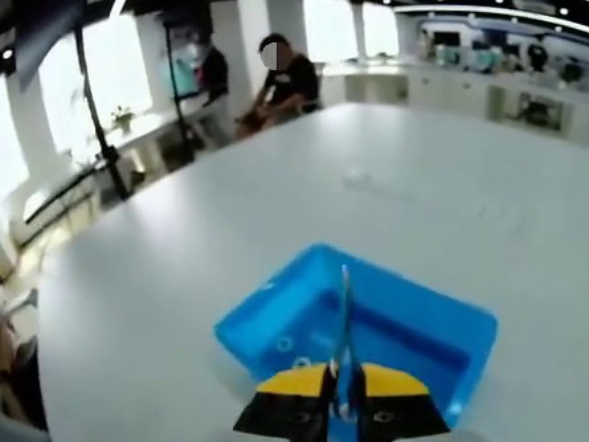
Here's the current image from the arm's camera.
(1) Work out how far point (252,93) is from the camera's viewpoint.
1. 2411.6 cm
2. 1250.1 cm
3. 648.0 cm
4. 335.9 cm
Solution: 4
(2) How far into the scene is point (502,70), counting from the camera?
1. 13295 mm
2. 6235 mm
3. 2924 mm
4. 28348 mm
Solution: 3
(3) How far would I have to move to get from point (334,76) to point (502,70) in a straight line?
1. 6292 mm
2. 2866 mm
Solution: 2
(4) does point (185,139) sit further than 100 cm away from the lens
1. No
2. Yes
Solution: 2
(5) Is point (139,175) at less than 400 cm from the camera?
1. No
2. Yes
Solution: 2
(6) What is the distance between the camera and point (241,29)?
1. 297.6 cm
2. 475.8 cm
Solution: 1
